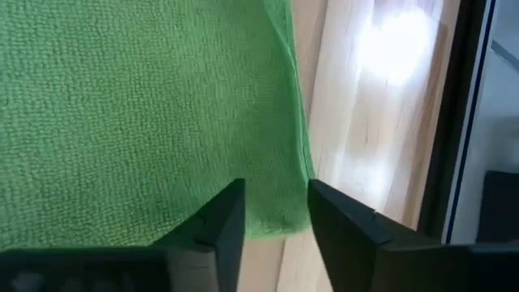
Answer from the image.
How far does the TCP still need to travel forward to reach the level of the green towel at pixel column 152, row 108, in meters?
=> Close to 0.026 m.
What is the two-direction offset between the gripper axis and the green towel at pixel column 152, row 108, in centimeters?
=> Move the gripper 6.1 cm to the left and 2.9 cm up.
